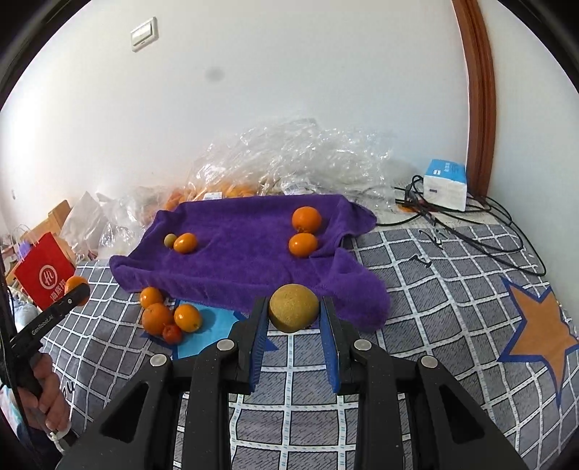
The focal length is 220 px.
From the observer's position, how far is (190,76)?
0.37m

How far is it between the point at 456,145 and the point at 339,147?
330 mm

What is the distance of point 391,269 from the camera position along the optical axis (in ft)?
0.82

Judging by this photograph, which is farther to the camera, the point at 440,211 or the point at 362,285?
the point at 440,211

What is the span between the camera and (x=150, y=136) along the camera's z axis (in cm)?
46.3

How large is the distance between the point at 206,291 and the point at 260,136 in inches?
14.09

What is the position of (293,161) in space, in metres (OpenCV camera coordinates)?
(-0.001, -0.169, 0.422)

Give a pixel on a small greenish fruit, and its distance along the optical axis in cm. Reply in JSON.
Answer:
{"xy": [170, 239], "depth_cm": 34.4}

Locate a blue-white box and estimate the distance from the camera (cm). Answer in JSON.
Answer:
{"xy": [445, 184], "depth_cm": 32.3}

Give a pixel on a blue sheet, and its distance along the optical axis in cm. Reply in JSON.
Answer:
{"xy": [206, 333], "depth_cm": 21.8}

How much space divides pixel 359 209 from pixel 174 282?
288 millimetres

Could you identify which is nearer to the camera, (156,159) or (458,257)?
(458,257)

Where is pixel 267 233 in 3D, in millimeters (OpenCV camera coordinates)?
(-40, -21, 345)

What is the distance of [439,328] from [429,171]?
0.32 m

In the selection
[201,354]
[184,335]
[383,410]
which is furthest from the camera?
[184,335]

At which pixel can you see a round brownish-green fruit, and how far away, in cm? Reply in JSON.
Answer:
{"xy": [293, 312], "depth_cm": 10.4}

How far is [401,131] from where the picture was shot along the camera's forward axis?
0.42 m

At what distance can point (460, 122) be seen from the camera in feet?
1.21

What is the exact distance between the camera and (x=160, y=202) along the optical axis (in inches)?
17.29

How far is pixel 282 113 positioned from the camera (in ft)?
1.40

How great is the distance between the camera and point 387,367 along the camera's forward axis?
0.06 metres
